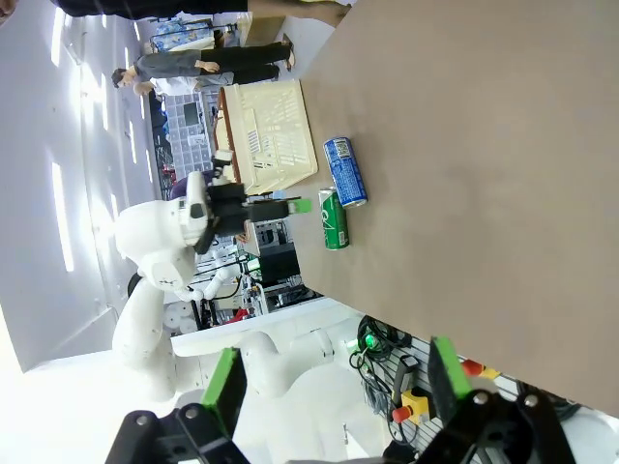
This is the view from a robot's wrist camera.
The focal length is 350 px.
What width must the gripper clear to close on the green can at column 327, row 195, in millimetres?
51 millimetres.

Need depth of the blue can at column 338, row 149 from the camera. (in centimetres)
63.1 centimetres.

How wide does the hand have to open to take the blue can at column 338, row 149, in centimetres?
5.2 centimetres.

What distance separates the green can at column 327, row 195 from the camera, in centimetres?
72.0 centimetres.

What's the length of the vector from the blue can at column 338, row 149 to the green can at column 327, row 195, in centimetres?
11.8 centimetres.

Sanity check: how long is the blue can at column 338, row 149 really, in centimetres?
13.2 centimetres.

